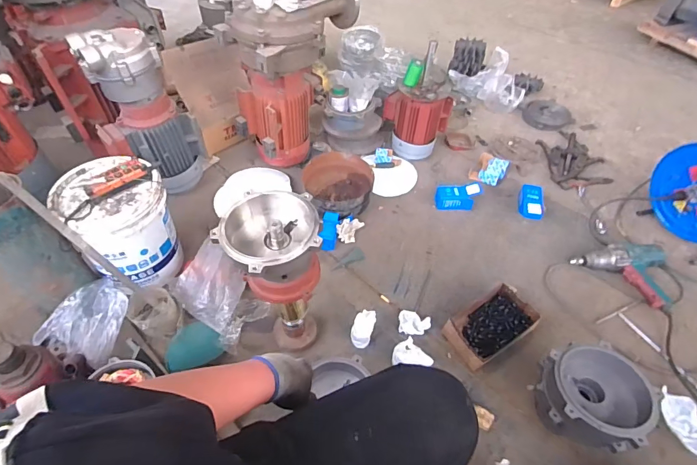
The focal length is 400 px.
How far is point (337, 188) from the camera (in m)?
1.369
